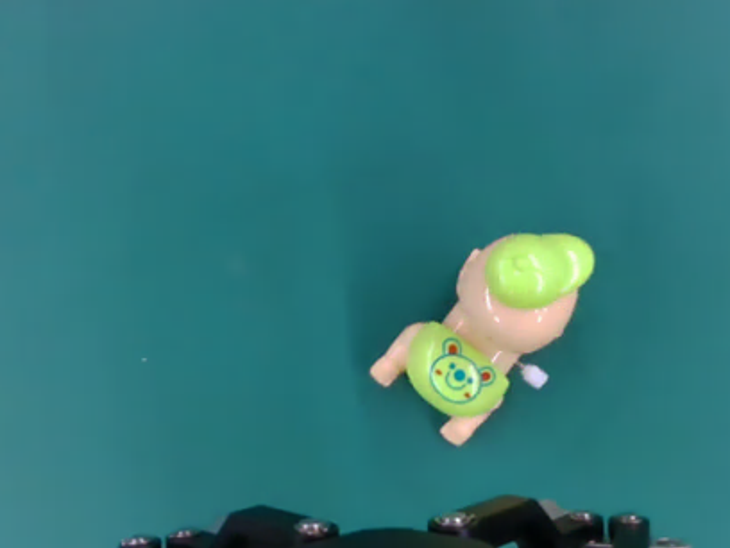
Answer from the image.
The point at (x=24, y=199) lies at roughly 40.1 centimeters from the camera.
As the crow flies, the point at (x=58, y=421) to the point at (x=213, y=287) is 10.1 centimeters.
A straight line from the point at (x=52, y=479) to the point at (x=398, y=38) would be 26.7 centimeters long.
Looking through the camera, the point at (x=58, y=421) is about 39.6 centimeters away.
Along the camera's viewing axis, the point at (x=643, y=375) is 35.9 centimeters out.
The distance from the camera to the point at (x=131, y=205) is 39.4 centimeters.
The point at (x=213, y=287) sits 38.7 centimeters from the camera.
